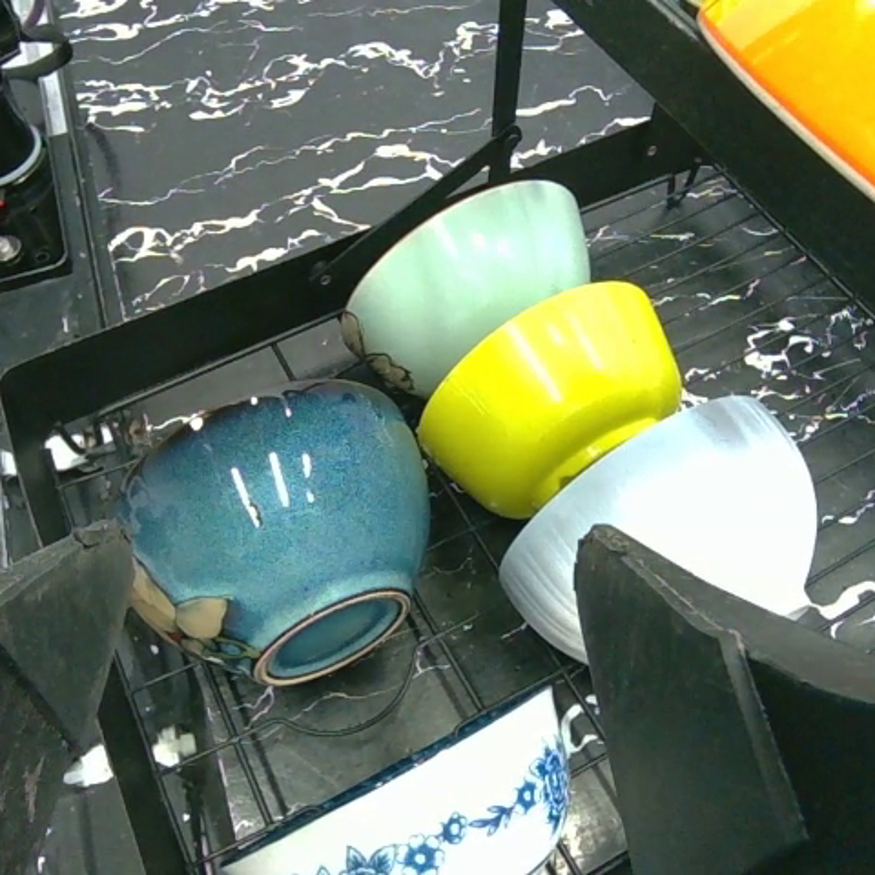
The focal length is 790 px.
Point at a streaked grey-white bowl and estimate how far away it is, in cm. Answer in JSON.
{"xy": [702, 483], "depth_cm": 24.5}
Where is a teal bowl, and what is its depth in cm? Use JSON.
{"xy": [493, 256], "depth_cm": 30.7}
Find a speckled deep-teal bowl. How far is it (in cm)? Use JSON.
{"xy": [272, 505], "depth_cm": 24.6}
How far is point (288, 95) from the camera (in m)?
0.532
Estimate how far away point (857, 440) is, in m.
0.389
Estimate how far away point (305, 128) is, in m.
0.515
